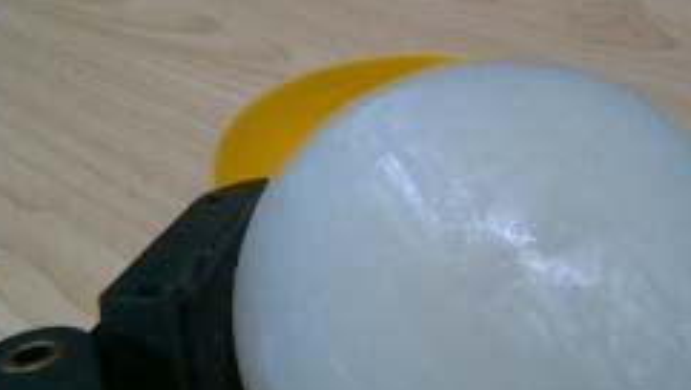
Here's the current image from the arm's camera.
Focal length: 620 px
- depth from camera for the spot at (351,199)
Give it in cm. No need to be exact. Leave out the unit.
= 8
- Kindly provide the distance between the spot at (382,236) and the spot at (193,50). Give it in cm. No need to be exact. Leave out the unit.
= 20
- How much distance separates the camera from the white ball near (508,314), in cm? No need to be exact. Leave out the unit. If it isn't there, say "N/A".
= 7
